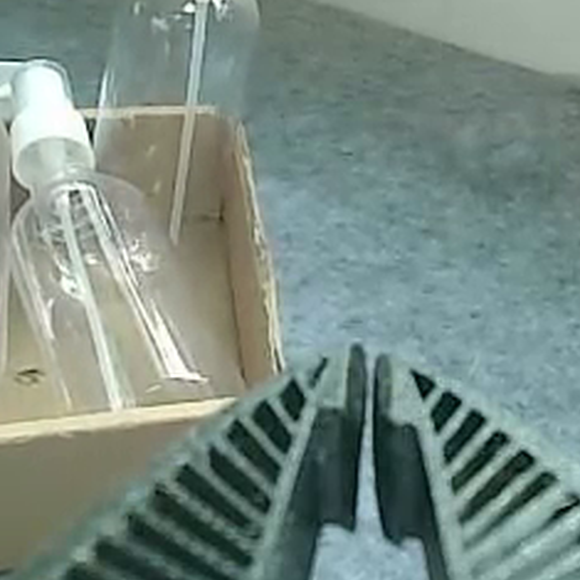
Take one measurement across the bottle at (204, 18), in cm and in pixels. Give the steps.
Real size ≈ 3.9 cm
Opposite edges: (124, 1), (257, 29)
Apparent size = √((257 − 124)² + (29 − 1)²) = 136 px
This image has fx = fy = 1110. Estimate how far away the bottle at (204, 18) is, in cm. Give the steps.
Distance from the camera = focal length × real size ÷ apparent size = 1110 × 3.9 ÷ 136 = 31.8 cm
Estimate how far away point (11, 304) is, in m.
0.308
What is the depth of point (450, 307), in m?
0.345
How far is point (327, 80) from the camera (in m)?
0.487
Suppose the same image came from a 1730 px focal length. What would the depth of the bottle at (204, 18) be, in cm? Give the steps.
Distance from the camera = focal length × real size ÷ apparent size = 1730 × 3.9 ÷ 136 = 49.6 cm
